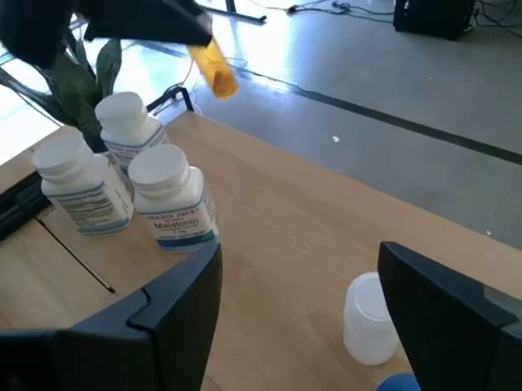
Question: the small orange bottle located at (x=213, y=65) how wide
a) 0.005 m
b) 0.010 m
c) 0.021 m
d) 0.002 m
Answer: c) 0.021 m

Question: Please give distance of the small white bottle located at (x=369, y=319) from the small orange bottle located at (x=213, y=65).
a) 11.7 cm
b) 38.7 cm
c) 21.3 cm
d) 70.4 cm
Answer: c) 21.3 cm

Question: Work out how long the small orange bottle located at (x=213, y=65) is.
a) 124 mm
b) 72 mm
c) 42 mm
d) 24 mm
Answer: c) 42 mm

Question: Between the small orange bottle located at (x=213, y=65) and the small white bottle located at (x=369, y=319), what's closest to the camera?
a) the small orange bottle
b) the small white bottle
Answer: b) the small white bottle

